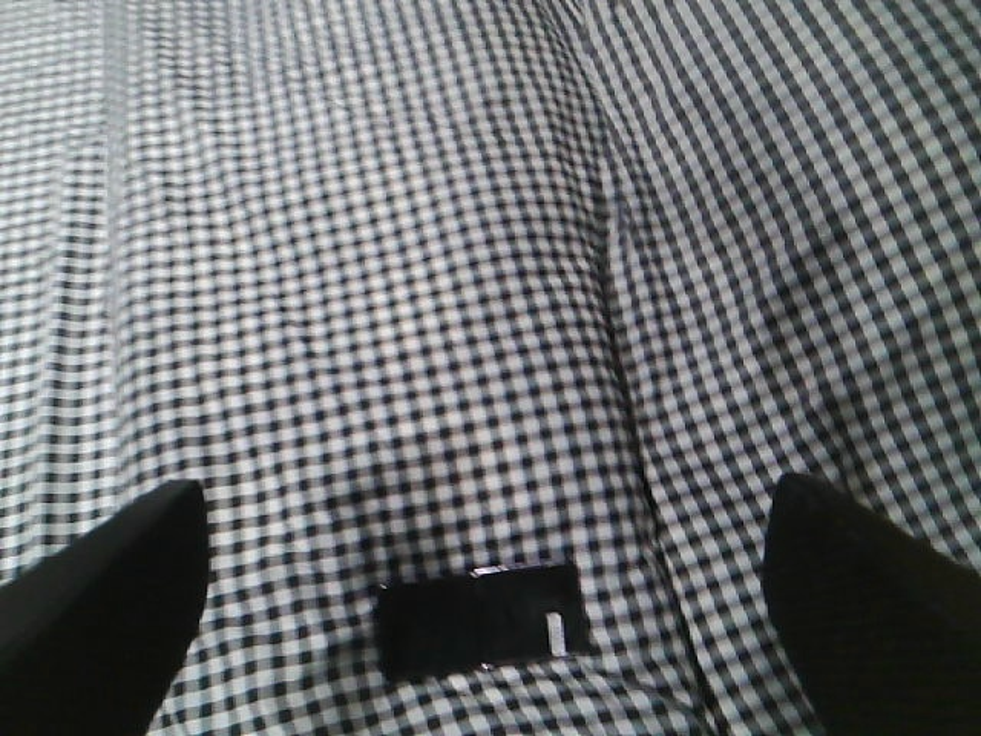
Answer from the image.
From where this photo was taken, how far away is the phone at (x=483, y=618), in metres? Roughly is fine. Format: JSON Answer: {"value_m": 0.58}
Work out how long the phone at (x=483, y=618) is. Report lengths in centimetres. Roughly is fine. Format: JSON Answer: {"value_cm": 16}
